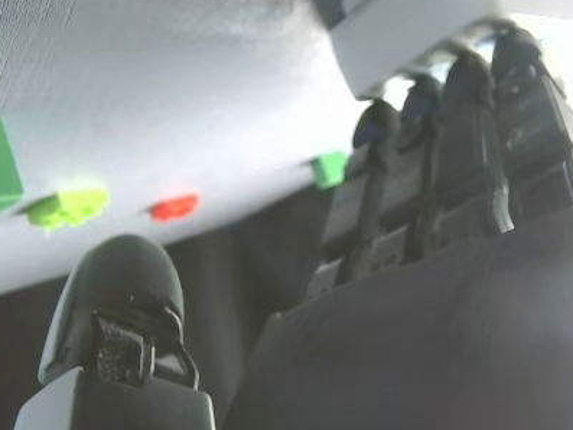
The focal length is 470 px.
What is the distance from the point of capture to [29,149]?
0.209m

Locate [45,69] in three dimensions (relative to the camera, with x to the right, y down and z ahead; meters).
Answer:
(-0.070, -0.043, 0.151)

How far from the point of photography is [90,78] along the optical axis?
0.166 meters

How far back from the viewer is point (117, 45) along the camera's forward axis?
15.0 cm

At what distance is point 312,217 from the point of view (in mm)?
774

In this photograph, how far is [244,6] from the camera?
150mm

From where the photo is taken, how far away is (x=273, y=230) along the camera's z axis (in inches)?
31.52

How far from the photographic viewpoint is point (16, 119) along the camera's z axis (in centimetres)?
17.8

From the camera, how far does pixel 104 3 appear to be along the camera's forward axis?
0.419ft

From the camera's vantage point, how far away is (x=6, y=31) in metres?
0.126
